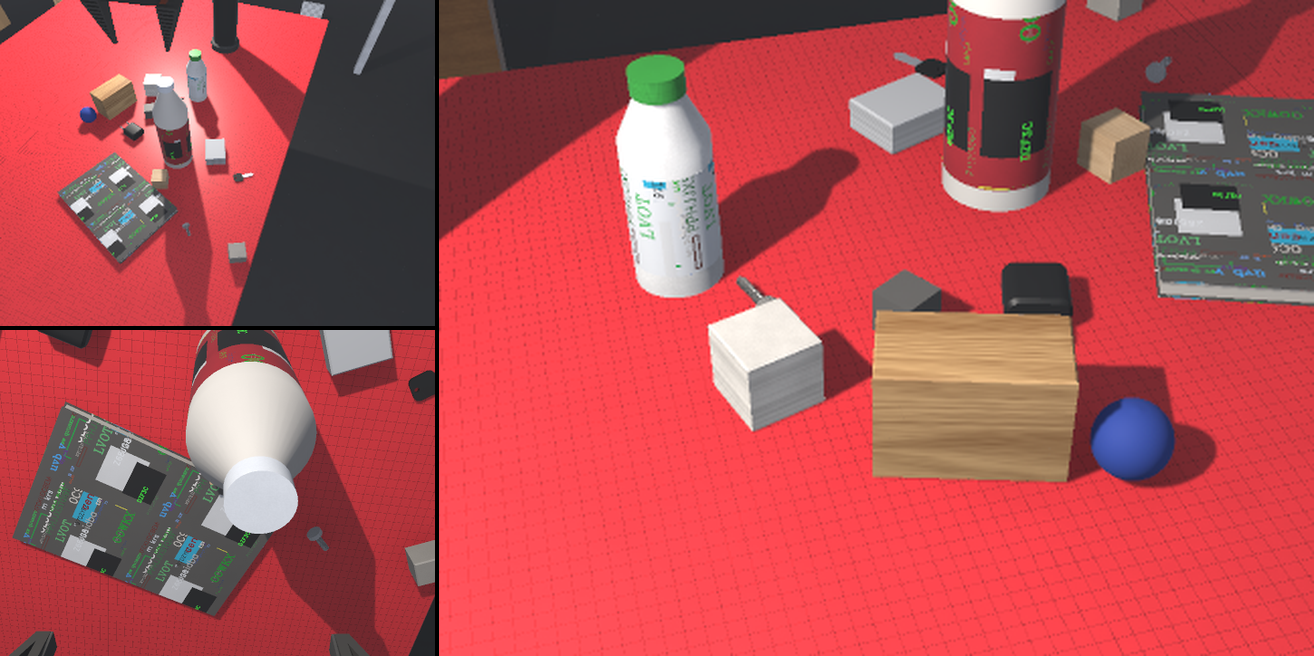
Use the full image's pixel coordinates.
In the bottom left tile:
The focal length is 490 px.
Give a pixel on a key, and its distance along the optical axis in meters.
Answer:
(432, 381), 0.393 meters

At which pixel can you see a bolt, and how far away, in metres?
(316,537), 0.455 metres

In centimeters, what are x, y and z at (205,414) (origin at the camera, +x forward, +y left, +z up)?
(23.9, 0.6, 3.8)

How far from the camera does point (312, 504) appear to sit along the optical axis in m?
0.454

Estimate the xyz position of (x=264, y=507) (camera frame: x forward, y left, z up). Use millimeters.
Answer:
(201, -19, -6)

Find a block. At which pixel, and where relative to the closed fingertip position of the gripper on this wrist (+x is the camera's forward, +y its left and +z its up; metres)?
[429, 563], offset (0.308, -0.201, -0.020)

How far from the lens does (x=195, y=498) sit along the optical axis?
436mm

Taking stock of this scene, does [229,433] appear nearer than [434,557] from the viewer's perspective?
Yes

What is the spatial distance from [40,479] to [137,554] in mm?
112

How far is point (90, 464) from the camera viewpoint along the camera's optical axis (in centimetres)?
41.9

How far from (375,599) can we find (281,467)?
36.1 centimetres

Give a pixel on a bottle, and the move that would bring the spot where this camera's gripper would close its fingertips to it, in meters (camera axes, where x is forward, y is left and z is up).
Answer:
[249, 426], offset (0.075, -0.022, 0.074)

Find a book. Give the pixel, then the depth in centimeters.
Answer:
(134, 513), 44.4 centimeters

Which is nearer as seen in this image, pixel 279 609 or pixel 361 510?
pixel 361 510

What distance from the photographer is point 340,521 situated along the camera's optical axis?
0.463m

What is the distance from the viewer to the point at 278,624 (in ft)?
1.738

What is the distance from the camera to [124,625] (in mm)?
530

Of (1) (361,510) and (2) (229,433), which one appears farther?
(1) (361,510)

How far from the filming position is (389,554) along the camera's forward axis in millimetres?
482

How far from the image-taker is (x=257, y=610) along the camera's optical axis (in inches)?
20.44

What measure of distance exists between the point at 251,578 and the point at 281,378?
29.2 centimetres

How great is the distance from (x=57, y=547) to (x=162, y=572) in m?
0.103
